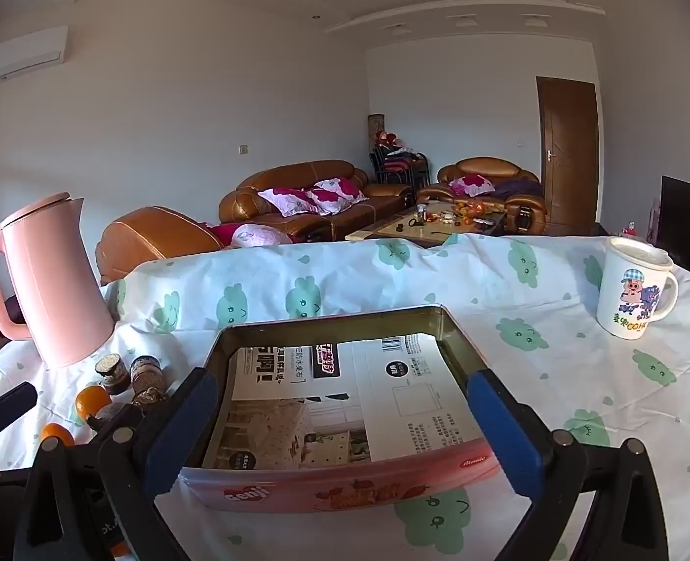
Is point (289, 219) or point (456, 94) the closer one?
point (289, 219)

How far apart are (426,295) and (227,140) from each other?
2828mm

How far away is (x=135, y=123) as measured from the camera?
1740 mm

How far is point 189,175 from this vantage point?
89.81 inches

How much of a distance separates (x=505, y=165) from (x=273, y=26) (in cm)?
335.9

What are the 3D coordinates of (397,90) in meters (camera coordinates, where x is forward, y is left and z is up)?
(3.998, -0.816, 2.945)

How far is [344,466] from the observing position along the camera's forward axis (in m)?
0.129

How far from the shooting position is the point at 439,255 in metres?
0.354

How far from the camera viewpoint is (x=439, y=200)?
11.182ft

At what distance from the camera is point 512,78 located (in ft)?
10.077

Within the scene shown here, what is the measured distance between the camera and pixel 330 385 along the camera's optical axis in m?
0.244

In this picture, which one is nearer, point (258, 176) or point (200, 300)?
point (200, 300)

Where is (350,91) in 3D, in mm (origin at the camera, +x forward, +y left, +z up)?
(3867, -85, 2804)

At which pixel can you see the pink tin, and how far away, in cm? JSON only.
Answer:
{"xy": [338, 487], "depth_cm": 12.9}

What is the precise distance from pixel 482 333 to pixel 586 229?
14.503 feet

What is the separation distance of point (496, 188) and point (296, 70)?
110.28 inches

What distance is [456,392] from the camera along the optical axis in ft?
0.724

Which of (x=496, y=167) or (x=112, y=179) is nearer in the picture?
(x=112, y=179)
